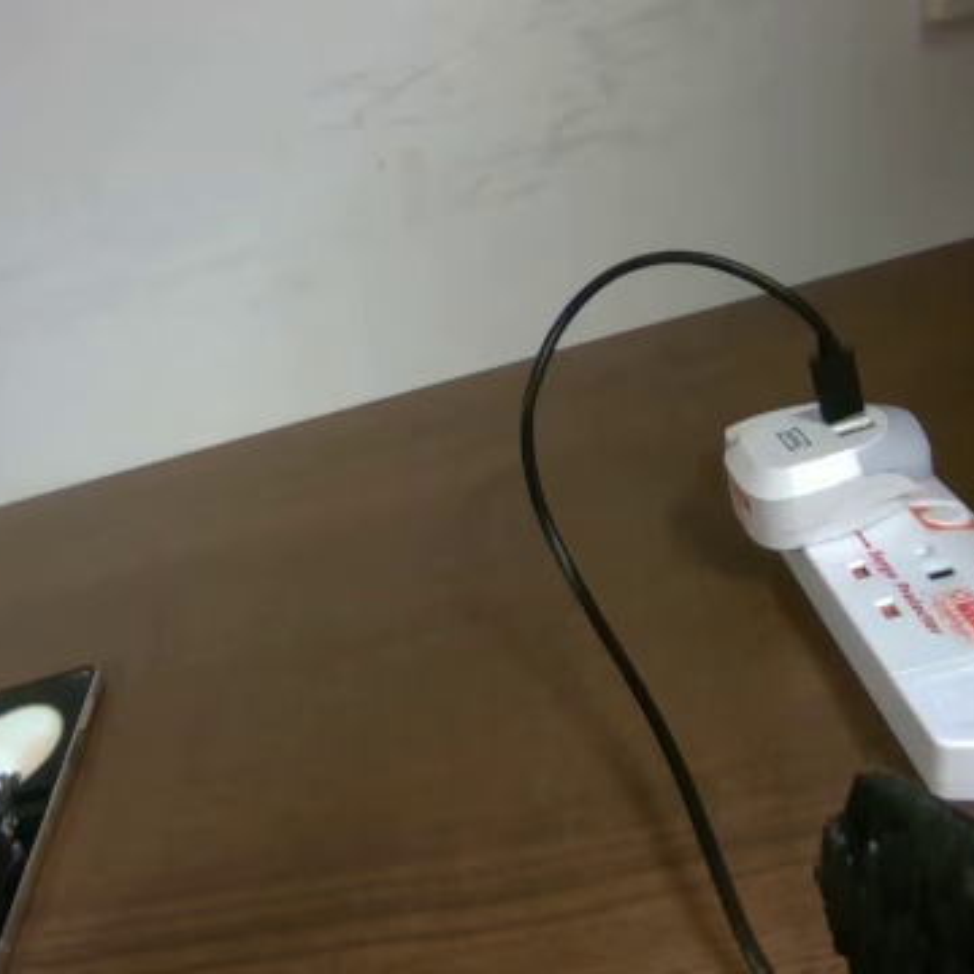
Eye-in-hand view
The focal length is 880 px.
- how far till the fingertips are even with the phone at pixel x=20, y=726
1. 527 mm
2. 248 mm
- 2
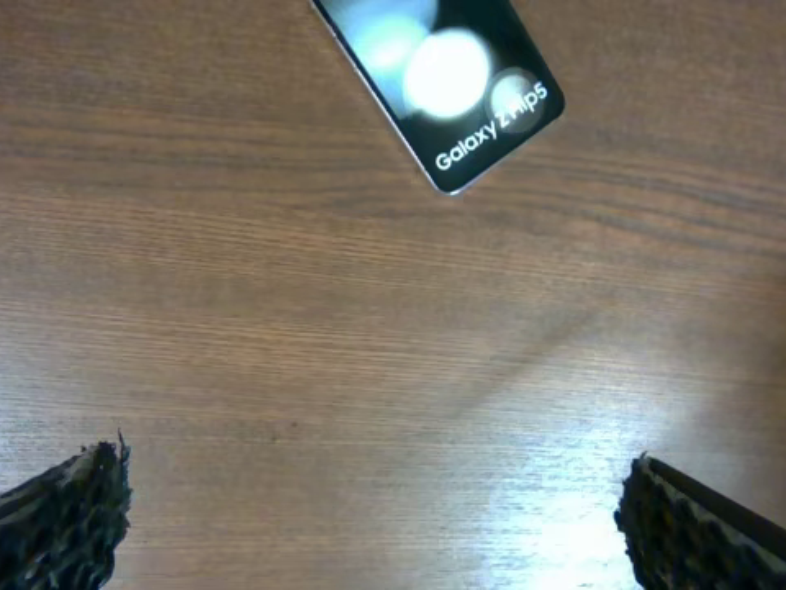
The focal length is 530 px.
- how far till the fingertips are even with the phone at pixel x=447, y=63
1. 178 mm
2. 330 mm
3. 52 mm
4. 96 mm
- 1
